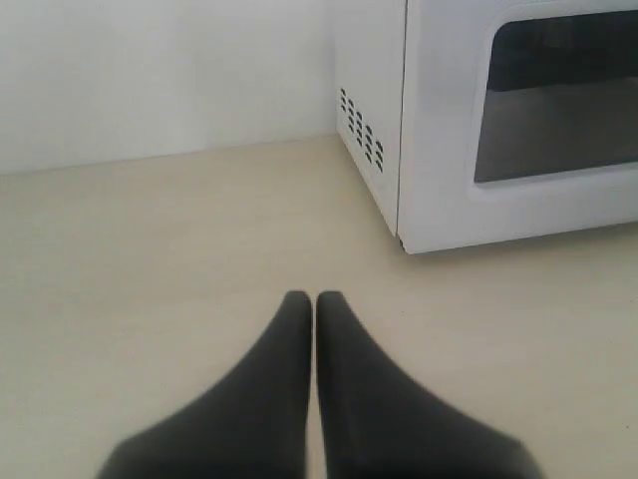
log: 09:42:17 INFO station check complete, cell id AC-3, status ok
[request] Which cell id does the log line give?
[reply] AC-3
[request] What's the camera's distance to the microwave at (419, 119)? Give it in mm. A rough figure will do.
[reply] approx. 348 mm
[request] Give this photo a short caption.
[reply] Gripper facing a white appliance
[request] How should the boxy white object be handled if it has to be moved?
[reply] Support it from underneath on both sides and keep it level.
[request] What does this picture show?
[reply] Dark gripper fingers point over a bare pale surface, with part of a white, microwave-like appliance at the upper right and a white wall behind.
